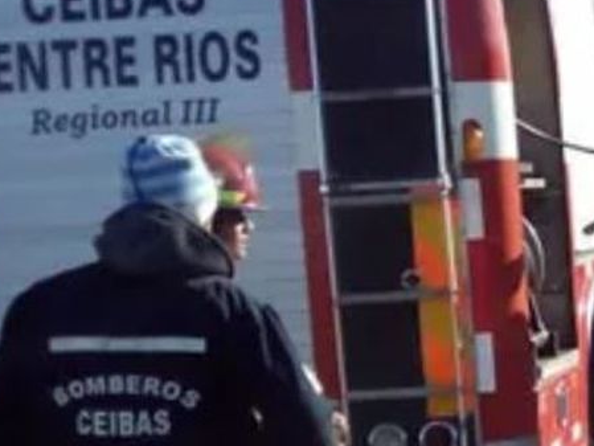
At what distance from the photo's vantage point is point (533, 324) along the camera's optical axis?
23.8 feet

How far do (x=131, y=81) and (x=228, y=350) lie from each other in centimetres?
302

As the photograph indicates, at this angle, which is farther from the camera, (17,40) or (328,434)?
(17,40)

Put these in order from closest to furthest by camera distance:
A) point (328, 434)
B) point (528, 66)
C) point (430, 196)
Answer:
point (328, 434) → point (430, 196) → point (528, 66)

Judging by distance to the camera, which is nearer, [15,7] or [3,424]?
[3,424]

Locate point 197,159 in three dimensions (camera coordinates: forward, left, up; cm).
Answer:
(435, 21, 14)

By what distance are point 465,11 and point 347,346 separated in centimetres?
123

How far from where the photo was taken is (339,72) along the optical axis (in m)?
6.83

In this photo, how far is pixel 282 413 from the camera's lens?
4.08 meters

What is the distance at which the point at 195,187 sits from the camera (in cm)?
431

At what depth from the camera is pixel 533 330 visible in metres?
7.18

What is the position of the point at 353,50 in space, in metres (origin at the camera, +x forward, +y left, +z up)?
(6.83, -0.20, 0.59)

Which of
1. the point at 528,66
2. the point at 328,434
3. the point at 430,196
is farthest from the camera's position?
the point at 528,66

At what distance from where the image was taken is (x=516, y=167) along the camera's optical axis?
6.94 meters

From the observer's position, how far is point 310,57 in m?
6.85

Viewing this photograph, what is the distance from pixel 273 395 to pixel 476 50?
115 inches

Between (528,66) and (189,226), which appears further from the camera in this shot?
(528,66)

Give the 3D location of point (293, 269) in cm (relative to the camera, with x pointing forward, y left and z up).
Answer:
(690, 1, -16)

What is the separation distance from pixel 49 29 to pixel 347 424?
1.72m

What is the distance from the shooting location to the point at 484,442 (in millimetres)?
6862

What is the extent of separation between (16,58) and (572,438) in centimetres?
261

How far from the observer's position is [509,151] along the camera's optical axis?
6834 mm

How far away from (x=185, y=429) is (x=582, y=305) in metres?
4.56
